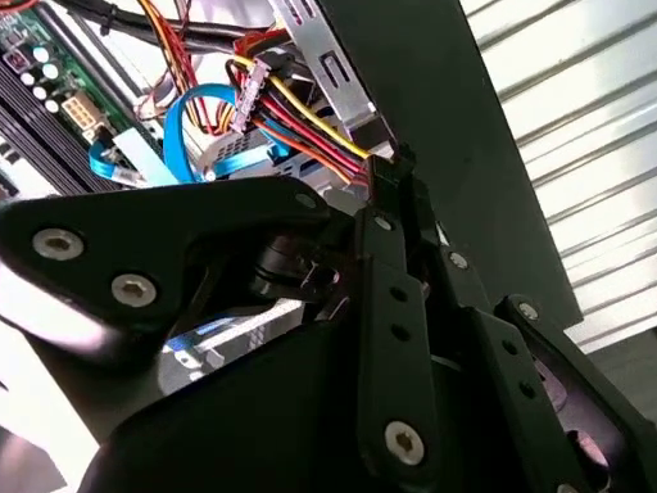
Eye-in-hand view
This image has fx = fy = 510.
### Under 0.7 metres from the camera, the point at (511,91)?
Yes.

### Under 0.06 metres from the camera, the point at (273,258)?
No.

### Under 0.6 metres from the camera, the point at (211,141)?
Yes.

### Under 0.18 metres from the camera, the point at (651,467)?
Yes.

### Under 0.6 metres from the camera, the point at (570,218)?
Yes.

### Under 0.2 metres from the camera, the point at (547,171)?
No.

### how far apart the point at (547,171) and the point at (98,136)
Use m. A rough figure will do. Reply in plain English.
The distance of the point at (547,171) from the point at (98,136) is about 0.31 metres.

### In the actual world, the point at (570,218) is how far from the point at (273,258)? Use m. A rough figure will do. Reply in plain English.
The distance from the point at (570,218) to the point at (273,258) is 0.36 metres.

